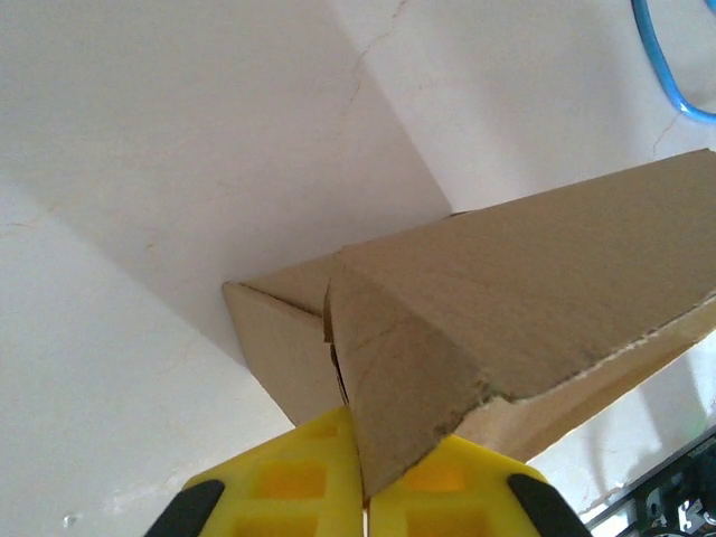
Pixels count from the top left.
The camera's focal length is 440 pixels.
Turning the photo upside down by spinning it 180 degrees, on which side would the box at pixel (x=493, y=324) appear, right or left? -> left
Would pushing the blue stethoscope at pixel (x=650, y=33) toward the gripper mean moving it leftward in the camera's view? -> yes
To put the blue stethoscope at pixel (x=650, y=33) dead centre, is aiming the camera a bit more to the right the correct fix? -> yes
